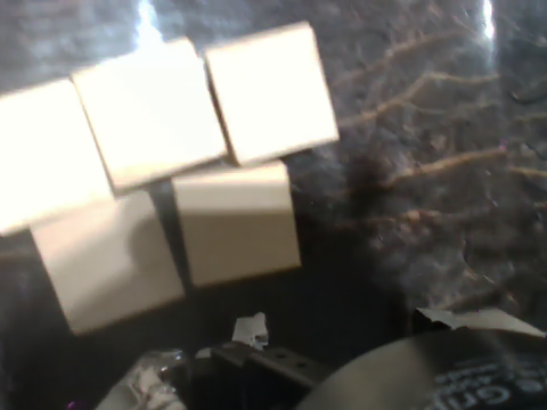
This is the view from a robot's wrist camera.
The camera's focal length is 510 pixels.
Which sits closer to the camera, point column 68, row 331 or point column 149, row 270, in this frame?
point column 149, row 270
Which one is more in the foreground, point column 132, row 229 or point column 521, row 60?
point column 132, row 229
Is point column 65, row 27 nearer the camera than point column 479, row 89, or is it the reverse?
point column 65, row 27
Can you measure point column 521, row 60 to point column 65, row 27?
9.6 inches
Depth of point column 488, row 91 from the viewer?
11.7 inches
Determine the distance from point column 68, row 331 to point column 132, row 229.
3.4 inches
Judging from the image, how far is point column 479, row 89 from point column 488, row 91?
0.2 inches
